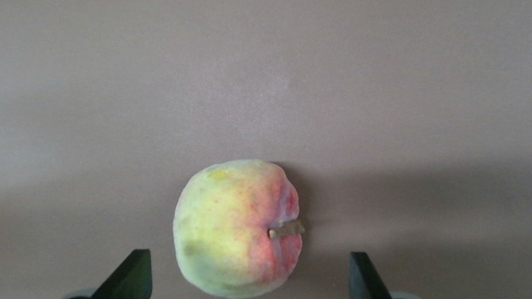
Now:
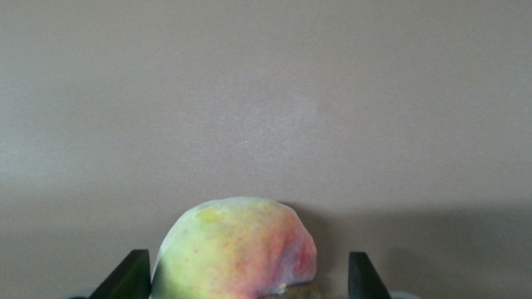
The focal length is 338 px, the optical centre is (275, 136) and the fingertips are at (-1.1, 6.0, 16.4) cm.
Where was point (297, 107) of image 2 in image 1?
[272, 84]
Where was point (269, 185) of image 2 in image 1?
[252, 151]
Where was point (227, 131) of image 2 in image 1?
[213, 108]
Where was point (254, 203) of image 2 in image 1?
[251, 162]
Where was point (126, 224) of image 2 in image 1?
[133, 191]
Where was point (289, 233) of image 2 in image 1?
[281, 181]
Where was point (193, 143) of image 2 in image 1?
[185, 119]
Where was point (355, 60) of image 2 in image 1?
[320, 41]
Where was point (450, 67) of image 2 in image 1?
[398, 44]
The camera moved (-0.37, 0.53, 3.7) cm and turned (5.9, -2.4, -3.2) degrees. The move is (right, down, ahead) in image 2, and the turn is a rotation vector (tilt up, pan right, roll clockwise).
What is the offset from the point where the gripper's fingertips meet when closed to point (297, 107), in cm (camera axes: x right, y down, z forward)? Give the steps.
Match in image 1: (272, 84)
Lens distortion: small
Without the rotation = (272, 84) rotated by (-5.9, 2.4, 3.2) degrees = (288, 119)
Parallax in y = 119 - 107 = 12 px
Pixels from centre = 119 - 136 = -17 px
Depth = (focal length * move down - pixels from centre * move ahead) / parallax = (338 * 0.53 - (-17) * 3.7) / 12 = (179.14 - (-62.9)) / 12 = 242.04 / 12 = 20.2 cm
Right of the camera = (x - centre x) * depth / focal length = (297 - 275) * 20.2 / 338 = 1.3 cm
Down from the camera = (y - centre y) * depth / focal length = (107 - 136) * 20.2 / 338 = -1.7 cm
From the fingertips = (right, down, depth) - fingertips = (1.3, -1.7, 20.2) - (-1.1, 6.0, 16.4) = (2.4, -7.7, 3.8) cm
Between the fingers? no
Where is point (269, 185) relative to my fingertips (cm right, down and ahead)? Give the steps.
Match in image 1: (252, 151)
Lens distortion: small
Without the rotation = (252, 151) rotated by (-5.9, 2.4, 3.2) degrees = (264, 185)
Parallax in x = 264 - 269 = -5 px, too small to triangulate
Estimated depth ~ 19.9 cm
Right of the camera = (x - centre x) * depth / focal length = (269 - 275) * 19.9 / 338 = -0.4 cm
Down from the camera = (y - centre y) * depth / focal length = (185 - 136) * 19.9 / 338 = 2.9 cm
From the fingertips = (right, down, depth) - fingertips = (-0.4, 2.9, 19.9) - (-1.1, 6.0, 16.4) = (0.7, -3.1, 3.5) cm
Between the fingers? no
